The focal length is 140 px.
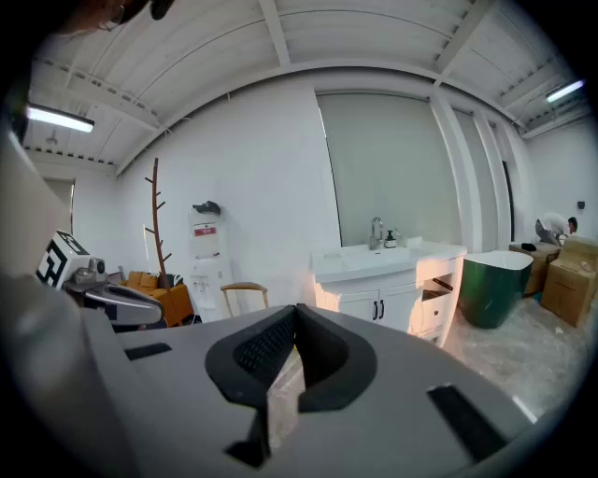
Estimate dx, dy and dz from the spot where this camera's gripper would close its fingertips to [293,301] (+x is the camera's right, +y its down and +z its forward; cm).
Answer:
(-4.7, 53.9, 112.3)

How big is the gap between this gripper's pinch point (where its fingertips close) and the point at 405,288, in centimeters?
84.3

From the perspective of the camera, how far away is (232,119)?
121.5 cm

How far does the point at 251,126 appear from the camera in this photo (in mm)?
1192

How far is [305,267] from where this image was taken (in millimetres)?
1199

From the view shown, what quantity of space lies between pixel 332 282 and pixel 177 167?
2122 mm

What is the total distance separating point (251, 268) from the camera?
1261 mm

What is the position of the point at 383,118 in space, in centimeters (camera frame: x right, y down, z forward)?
(94.6, -134.4, 116.8)

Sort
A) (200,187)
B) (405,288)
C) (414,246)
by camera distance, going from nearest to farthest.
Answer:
(405,288)
(414,246)
(200,187)

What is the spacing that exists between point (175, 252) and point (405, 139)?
2.977 metres

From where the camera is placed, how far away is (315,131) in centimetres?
112.2

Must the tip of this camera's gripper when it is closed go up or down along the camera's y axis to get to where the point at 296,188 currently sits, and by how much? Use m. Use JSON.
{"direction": "up", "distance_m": 0.472}

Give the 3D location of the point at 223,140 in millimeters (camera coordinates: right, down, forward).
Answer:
(-818, -1041, 1239)

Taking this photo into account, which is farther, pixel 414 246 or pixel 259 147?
pixel 259 147

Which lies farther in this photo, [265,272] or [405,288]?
[265,272]

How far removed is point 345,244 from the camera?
1.286m

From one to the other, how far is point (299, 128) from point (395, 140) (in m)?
1.039

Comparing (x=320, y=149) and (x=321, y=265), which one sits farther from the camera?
(x=320, y=149)

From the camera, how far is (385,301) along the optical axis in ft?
2.215

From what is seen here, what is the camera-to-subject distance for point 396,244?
1023 millimetres

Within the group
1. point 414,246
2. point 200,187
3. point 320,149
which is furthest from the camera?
point 200,187

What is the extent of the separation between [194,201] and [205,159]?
484 mm

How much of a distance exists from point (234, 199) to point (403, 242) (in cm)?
156.3

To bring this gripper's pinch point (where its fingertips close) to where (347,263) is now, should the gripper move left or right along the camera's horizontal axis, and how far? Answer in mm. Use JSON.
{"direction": "right", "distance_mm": 328}

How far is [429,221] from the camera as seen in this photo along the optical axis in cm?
117.7

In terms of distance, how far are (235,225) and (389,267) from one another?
4.109 feet

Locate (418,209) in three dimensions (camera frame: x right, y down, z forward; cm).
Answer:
(121.7, -28.1, 118.8)
